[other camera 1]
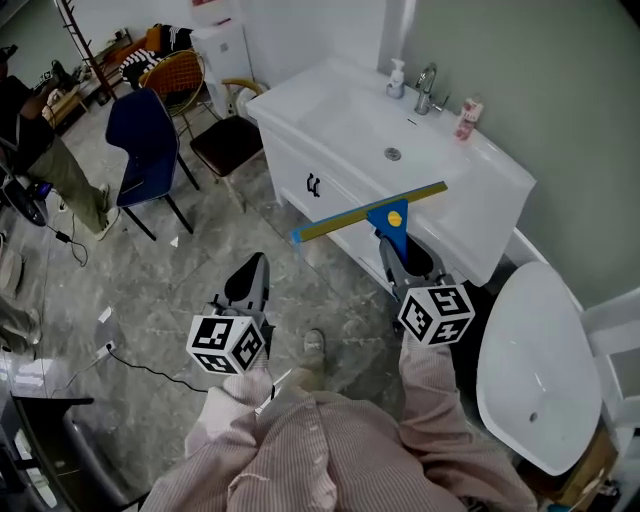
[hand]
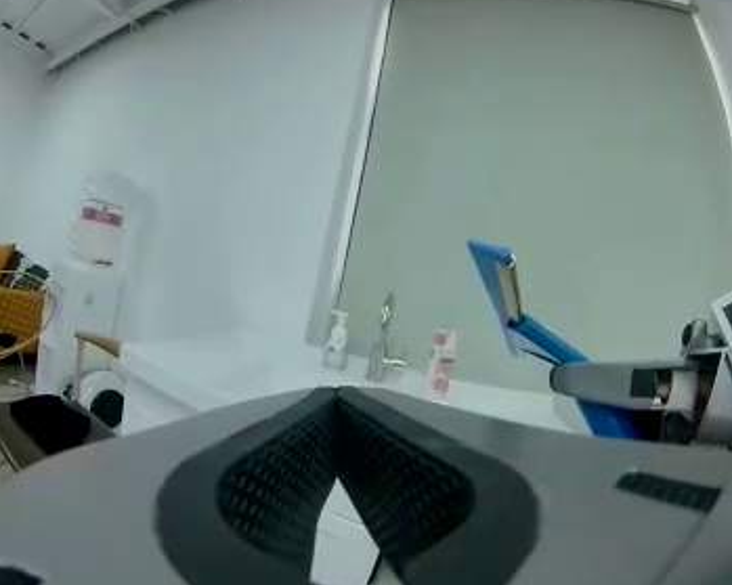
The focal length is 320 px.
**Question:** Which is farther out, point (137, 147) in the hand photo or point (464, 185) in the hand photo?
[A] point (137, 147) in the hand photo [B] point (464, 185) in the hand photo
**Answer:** A

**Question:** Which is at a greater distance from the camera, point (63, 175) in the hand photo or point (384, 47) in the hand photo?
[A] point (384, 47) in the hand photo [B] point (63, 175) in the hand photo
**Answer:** B

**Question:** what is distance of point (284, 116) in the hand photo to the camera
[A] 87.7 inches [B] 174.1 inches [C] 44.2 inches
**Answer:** C

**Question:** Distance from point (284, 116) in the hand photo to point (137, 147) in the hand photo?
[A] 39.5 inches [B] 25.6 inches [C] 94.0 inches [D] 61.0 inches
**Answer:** A

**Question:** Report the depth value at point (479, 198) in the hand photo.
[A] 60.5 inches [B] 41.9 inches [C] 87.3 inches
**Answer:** B

